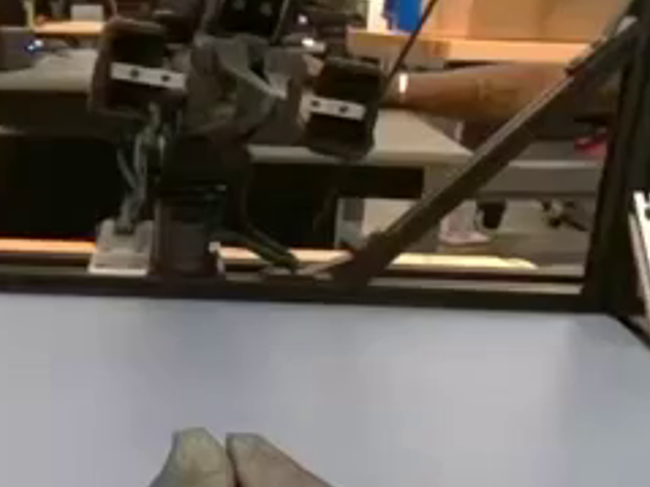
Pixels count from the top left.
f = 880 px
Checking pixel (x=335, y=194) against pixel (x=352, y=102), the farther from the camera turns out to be pixel (x=335, y=194).
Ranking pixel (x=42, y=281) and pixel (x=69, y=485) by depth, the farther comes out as pixel (x=42, y=281).
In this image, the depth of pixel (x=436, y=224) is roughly 794 mm.
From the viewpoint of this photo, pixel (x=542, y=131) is 763 mm away.
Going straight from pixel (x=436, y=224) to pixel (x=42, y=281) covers 344 mm.
